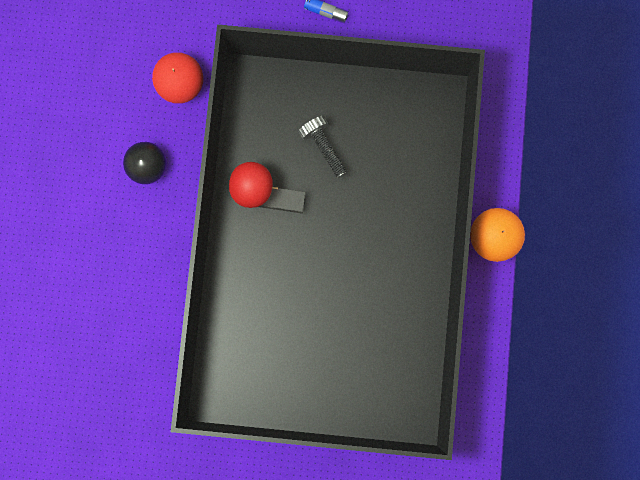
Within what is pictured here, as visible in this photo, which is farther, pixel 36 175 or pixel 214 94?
pixel 36 175

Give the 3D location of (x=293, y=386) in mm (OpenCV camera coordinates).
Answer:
(-41, 228, 1403)

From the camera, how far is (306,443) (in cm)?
127.9

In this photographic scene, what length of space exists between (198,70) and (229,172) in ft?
0.545

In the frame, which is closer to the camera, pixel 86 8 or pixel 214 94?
pixel 214 94

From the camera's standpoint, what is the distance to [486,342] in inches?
55.66

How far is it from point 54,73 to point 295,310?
54.7 cm

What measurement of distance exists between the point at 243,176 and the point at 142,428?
1.384 ft

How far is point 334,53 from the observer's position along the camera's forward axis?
1.408 meters

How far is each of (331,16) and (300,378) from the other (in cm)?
57.9

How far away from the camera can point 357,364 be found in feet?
4.616

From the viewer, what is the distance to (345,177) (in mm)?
1439

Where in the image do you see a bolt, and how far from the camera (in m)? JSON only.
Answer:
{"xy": [323, 144], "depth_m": 1.414}

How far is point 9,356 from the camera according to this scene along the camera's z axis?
1412 millimetres

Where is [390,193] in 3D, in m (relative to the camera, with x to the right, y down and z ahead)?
(0.112, -0.074, 1.436)

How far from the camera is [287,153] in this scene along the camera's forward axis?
1.443 metres

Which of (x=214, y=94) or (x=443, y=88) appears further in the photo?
(x=443, y=88)

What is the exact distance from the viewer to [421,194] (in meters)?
1.436

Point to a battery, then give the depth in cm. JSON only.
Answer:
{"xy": [326, 10], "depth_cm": 145.1}
